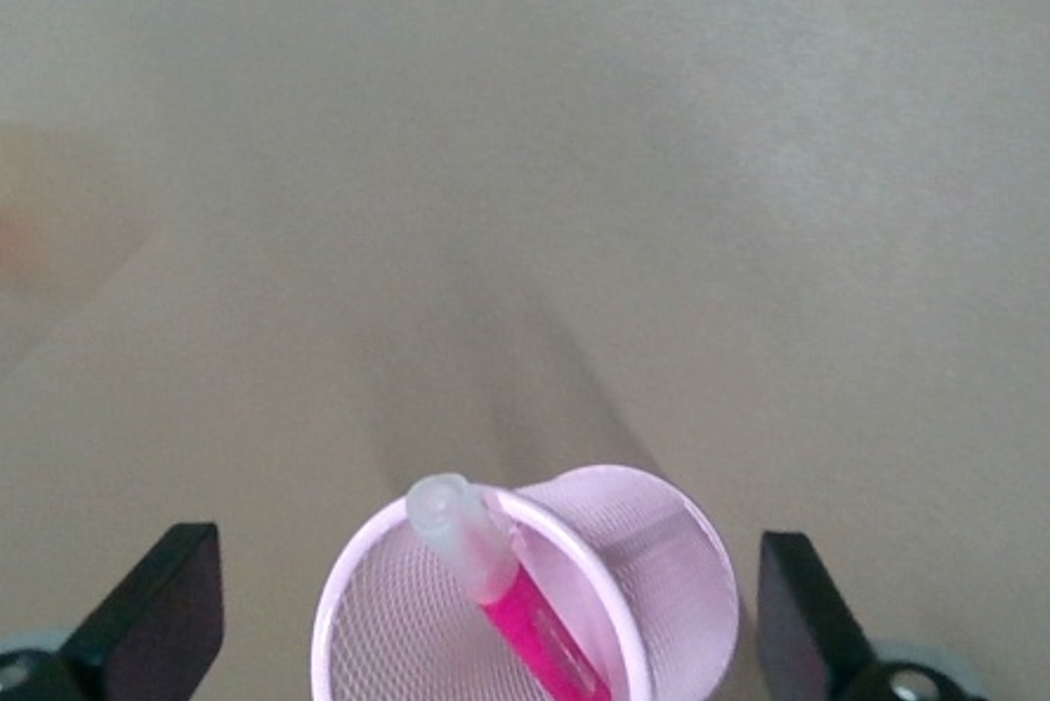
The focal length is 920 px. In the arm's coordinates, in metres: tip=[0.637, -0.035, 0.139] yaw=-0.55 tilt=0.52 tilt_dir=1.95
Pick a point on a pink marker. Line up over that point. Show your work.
Pink marker: at (449, 513)
Spot straight below the gripper: (611, 547)
Error right in the picture ≈ -0.030 m
Error up in the picture ≈ 0.010 m
Picture right, in the arm's axes = (cos(yaw), sin(yaw)) = (cos(-0.55), sin(-0.55)) = (0.853, -0.523)
Picture up, in the arm's axes = (-sin(yaw), cos(yaw)) = (0.523, 0.853)
Move = error right × picture right + error up × picture up = -0.030 × (0.853, -0.523) + 0.010 × (0.523, 0.853) = (-0.020, 0.024) m
Target = tip + move = (0.637, -0.035) + (-0.020, 0.024) = (0.617, -0.011) m
Length of the move = √((-0.020)² + 0.024²) = 0.031 m
Already lined up (within 0.02 m)? 0.031 ≥ 0.02, so no
